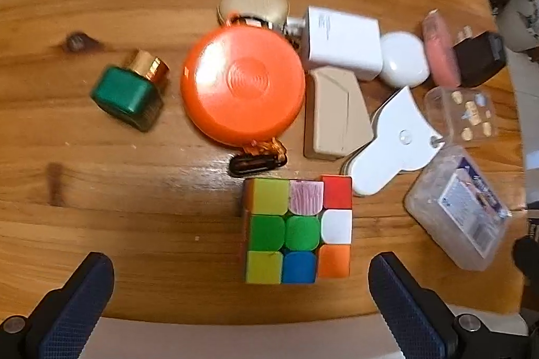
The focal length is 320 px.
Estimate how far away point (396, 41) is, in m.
0.210
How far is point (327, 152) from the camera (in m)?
0.194
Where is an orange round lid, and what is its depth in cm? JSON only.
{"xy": [244, 74], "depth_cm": 17.6}
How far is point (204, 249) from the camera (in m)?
0.204
